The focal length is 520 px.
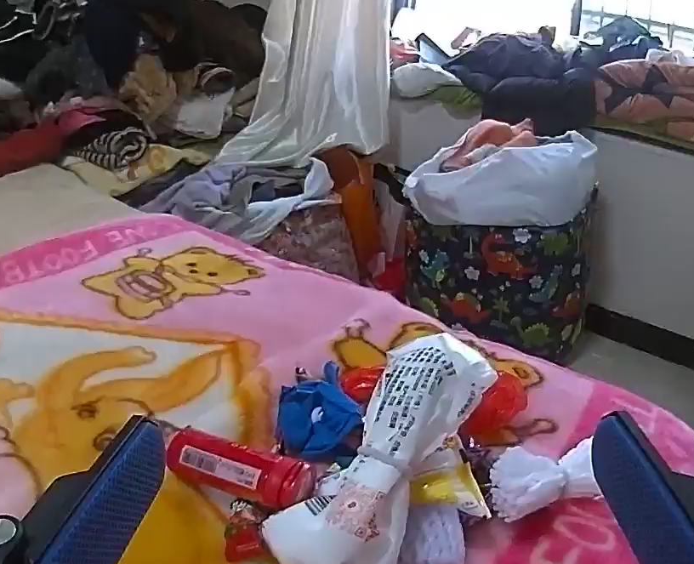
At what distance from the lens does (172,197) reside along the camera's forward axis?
1.542 m

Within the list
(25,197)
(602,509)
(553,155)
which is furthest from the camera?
(553,155)

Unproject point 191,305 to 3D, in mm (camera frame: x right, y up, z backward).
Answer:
(-175, -27, -573)

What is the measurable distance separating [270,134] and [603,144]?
108.4 centimetres

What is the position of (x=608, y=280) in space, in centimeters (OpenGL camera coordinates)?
(82.4, 0.6, -151.2)

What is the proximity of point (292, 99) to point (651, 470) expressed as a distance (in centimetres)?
180.6

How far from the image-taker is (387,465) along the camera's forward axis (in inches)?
9.95

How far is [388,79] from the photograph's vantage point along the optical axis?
1.719 metres

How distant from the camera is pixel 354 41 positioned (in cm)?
171.6

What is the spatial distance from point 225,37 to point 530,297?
1.374 m

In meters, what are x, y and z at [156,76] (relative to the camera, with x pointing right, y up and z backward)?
(-0.617, 0.659, -1.519)

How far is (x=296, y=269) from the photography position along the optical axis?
0.695 metres

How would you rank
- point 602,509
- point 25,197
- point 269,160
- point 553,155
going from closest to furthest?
point 602,509 < point 25,197 < point 553,155 < point 269,160

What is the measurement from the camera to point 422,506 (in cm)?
27.7

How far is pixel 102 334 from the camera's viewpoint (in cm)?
49.7

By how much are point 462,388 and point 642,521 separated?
19.4 cm

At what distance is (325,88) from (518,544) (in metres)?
1.701

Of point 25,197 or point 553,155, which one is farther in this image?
point 553,155

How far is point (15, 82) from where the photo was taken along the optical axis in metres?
1.306

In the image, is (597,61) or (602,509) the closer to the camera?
(602,509)

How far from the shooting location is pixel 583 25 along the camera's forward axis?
1.938 meters

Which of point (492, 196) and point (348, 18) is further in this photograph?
point (348, 18)

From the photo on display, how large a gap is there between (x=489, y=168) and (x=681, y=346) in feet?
2.861
